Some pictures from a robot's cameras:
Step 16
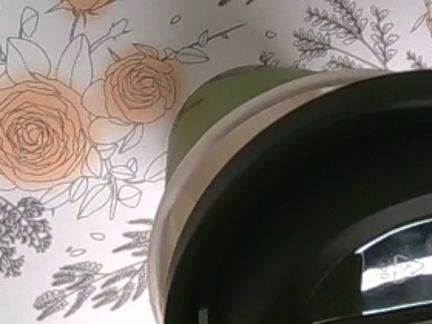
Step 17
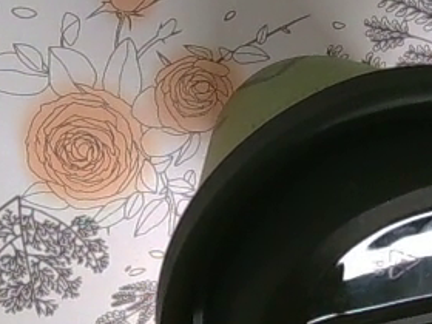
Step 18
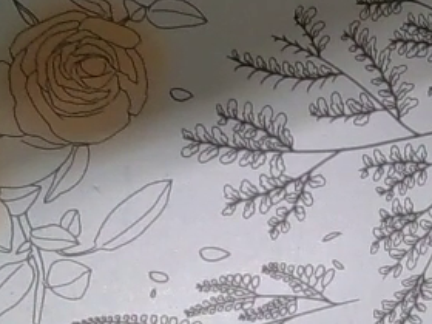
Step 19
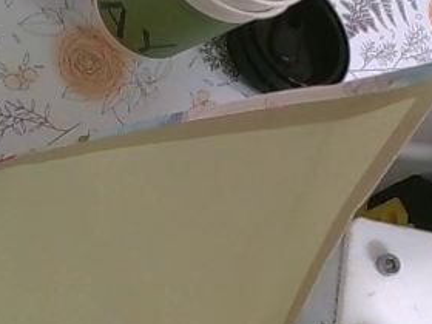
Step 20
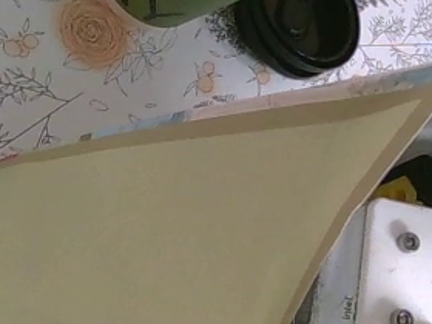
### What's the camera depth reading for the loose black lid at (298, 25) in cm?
Around 41.1 centimetres.

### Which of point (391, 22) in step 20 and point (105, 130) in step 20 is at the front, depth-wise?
Point (105, 130) in step 20 is closer.

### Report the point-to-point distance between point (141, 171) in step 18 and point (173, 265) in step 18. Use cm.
Approximately 2.3 centimetres.

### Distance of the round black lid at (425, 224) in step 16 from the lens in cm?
I'd estimate 8.3 centimetres.

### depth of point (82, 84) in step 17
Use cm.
Roughly 19.9 centimetres from the viewpoint.

